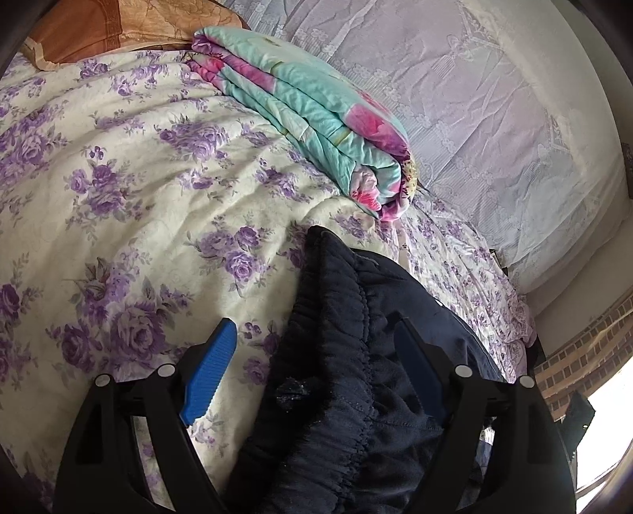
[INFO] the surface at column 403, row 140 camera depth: 29 centimeters
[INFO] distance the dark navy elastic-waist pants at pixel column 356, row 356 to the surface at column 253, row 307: 7 centimeters
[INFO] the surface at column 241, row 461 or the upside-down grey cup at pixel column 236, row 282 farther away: Upside-down grey cup not visible
